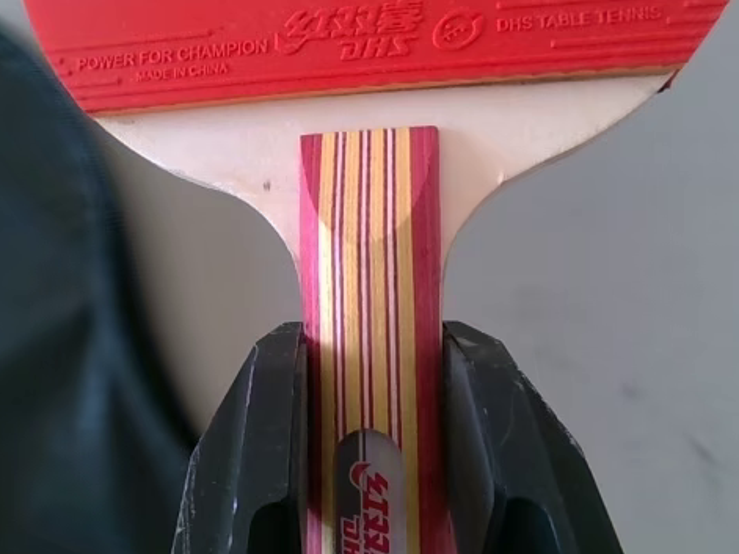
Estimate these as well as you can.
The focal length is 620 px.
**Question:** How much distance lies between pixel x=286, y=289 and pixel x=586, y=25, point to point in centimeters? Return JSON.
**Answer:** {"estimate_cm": 11.8}

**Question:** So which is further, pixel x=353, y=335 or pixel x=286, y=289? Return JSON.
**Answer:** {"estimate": "pixel x=286, y=289"}

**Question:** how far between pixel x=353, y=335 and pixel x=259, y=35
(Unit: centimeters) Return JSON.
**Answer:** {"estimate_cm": 5.3}

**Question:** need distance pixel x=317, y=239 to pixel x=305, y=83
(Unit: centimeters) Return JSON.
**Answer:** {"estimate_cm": 2.7}

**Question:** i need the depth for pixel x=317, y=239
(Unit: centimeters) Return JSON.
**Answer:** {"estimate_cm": 10.1}

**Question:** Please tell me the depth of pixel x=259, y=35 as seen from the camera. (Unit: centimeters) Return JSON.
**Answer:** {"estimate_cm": 10.5}

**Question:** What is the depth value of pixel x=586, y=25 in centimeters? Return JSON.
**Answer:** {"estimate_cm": 10.1}

